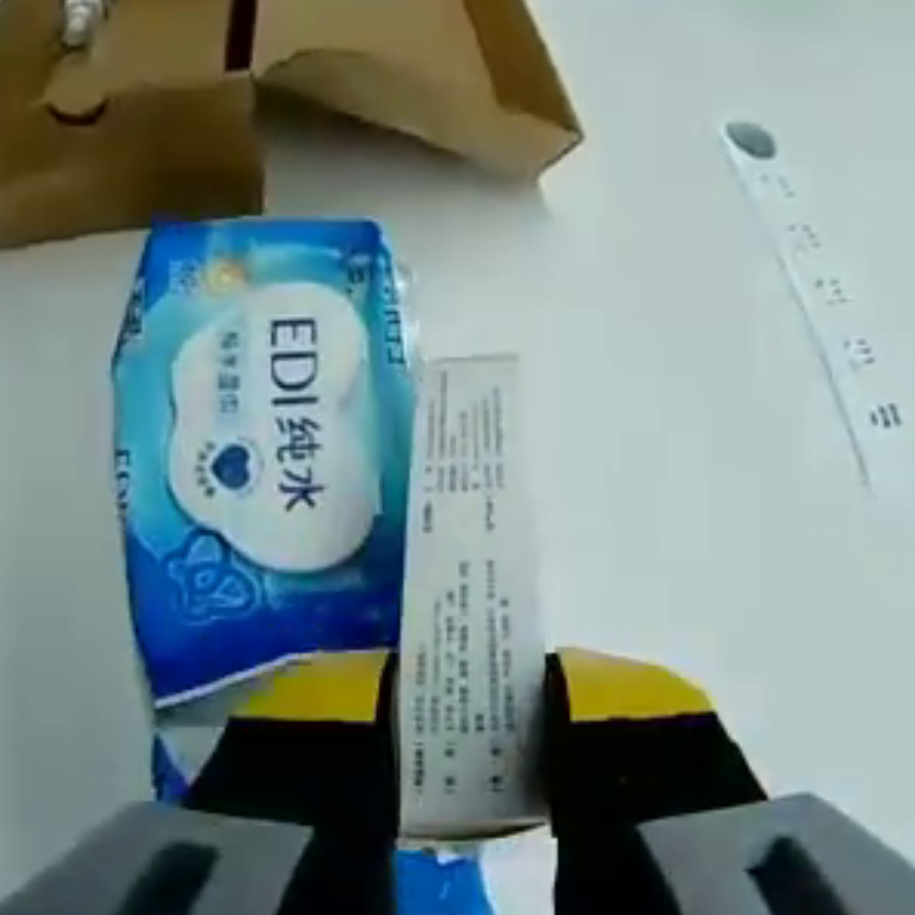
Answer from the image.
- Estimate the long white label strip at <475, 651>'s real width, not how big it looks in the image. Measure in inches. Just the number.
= 0.9
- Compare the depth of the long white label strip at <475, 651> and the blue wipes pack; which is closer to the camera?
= long white label strip
